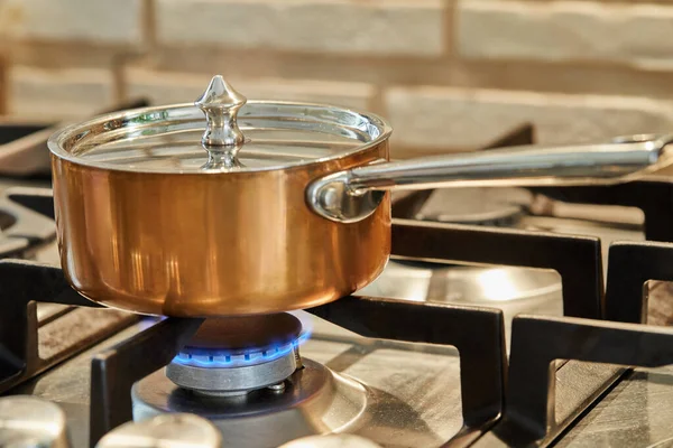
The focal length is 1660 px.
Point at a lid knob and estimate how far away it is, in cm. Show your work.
Pixel: (221, 114)
Opposite edges: (219, 75), (222, 146)
Apparent span = sqrt((222 - 219)**2 + (146 - 75)**2) = 71 px
True span ~ 3.5 cm
Depth = focal length * true span / apparent span = 1660 * 3.5 / 71 = 81.8 cm
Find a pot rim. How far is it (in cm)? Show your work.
Pixel: (195, 117)
Opposite edges: (51, 137), (390, 127)
Apparent span = sqrt((390 - 51)**2 + (137 - 127)**2) = 339 px
True span ~ 17.8 cm
Depth = focal length * true span / apparent span = 1660 * 17.8 / 339 = 87.2 cm
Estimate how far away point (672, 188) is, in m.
1.016
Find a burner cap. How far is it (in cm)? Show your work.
Pixel: (238, 355)
Opposite edges: (166, 374), (298, 338)
Apparent span = sqrt((298 - 166)**2 + (374 - 338)**2) = 137 px
True span ~ 6.6 cm
Depth = focal length * true span / apparent span = 1660 * 6.6 / 137 = 80.0 cm
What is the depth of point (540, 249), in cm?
88.5
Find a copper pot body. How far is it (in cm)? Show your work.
Pixel: (213, 238)
Opposite edges: (58, 234), (388, 244)
Apparent span = sqrt((388 - 58)**2 + (244 - 234)**2) = 330 px
True span ~ 15.0 cm
Depth = focal length * true span / apparent span = 1660 * 15.0 / 330 = 75.5 cm
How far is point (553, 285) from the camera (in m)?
0.996
